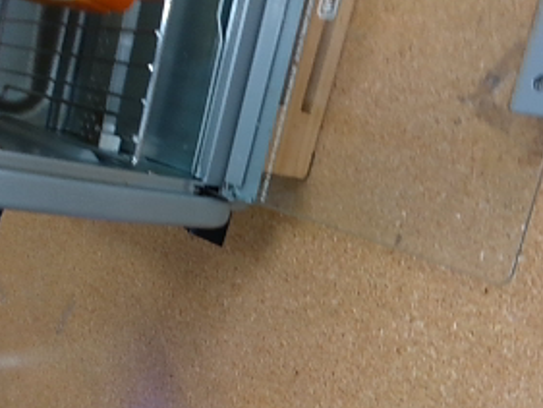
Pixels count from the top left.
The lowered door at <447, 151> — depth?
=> 13.3 in.
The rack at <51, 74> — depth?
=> 19.2 in.
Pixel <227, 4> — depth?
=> 13.6 in.
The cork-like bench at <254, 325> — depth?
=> 16.9 in.
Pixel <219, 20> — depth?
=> 13.6 in.
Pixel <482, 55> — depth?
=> 12.9 in.
